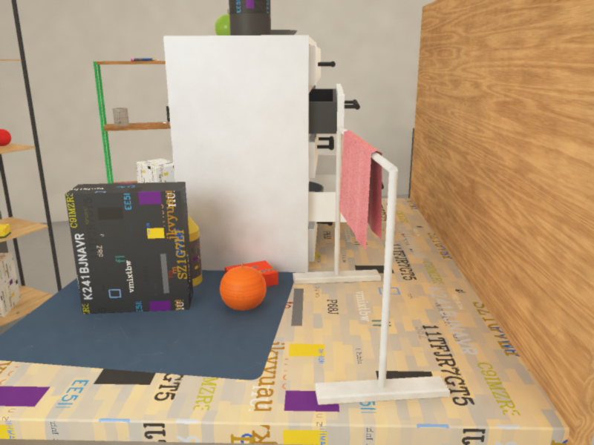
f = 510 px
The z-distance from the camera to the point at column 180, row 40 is 87.2 cm.
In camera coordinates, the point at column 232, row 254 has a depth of 98.6 cm.
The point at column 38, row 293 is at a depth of 208.8 cm.
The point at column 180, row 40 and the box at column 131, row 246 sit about 36.0 cm from each other.
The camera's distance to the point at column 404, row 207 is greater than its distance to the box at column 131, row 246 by 61.4 cm.
